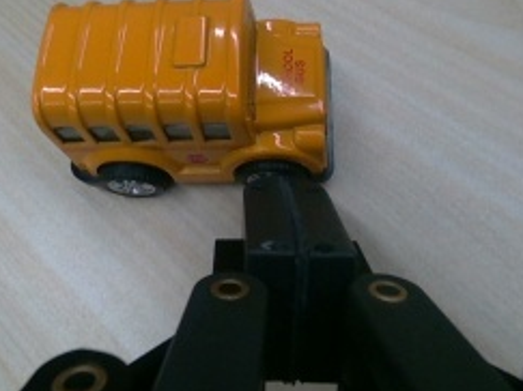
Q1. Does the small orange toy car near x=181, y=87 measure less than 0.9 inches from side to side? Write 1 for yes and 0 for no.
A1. 0

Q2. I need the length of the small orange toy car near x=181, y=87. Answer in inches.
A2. 2.3 inches.

